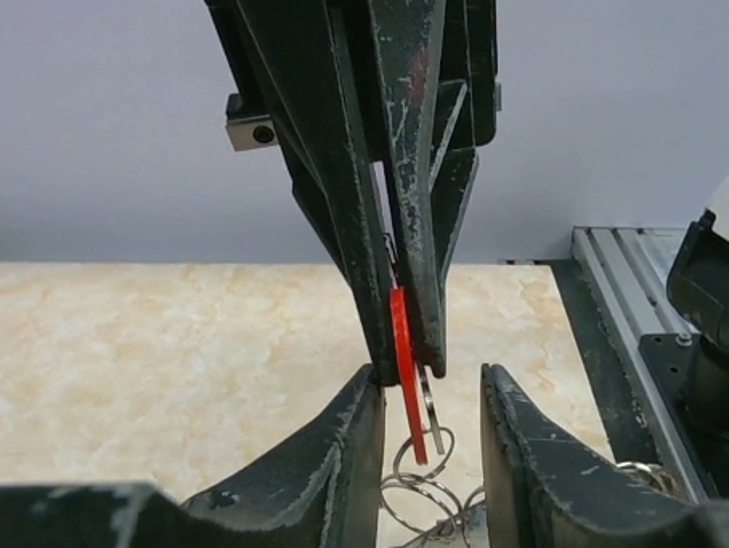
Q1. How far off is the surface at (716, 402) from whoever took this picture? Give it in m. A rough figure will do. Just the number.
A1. 0.40

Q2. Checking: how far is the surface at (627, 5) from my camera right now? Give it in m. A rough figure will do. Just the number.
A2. 0.57

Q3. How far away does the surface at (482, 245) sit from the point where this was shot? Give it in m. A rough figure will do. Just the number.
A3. 0.72

